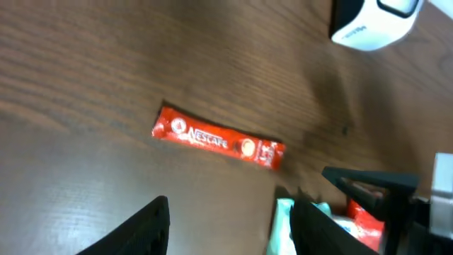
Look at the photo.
[request] What's the left-right separation from the fingertips to the small red sachet at pixel 178,128?
[reply] Left by 5.2 centimetres
[request] how far in front of the tool tip is the small red sachet at pixel 178,128, along the approach
[reply] 14.7 centimetres
